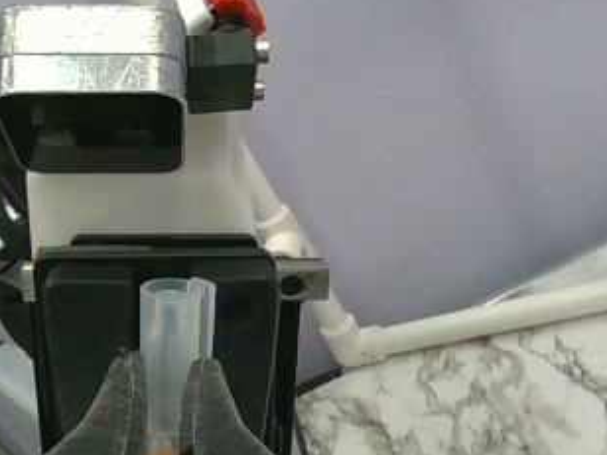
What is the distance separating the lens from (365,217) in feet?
2.410

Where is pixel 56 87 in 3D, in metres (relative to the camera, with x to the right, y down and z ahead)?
(-0.051, -0.029, 0.156)

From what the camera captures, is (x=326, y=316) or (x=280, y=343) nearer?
(x=280, y=343)

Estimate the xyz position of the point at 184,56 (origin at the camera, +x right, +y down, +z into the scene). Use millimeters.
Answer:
(-26, -37, 167)

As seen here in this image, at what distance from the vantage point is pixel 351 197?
2.374ft

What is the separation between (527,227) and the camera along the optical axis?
2.512 ft

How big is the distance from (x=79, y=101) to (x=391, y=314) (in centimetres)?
64.4

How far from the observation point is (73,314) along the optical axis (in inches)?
6.84

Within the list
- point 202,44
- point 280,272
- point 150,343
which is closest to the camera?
point 150,343

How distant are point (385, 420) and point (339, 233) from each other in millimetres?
180

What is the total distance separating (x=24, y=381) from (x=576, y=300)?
0.434 m

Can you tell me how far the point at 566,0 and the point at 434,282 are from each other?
27.4 centimetres

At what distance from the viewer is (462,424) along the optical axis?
24.28 inches

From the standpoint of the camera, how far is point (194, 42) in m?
0.173

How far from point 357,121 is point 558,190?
0.207m

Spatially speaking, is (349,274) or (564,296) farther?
(349,274)

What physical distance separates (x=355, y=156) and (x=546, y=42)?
0.609 feet

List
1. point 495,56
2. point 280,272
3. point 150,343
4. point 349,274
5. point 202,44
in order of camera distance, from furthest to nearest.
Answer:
point 349,274
point 495,56
point 280,272
point 202,44
point 150,343

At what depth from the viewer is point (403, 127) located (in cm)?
70.4

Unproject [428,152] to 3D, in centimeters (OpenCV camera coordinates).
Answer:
(11.0, -6.6, 71.8)

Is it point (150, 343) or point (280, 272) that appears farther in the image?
point (280, 272)

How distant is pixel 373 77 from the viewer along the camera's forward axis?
26.85 inches

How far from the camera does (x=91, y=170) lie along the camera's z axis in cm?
19.0
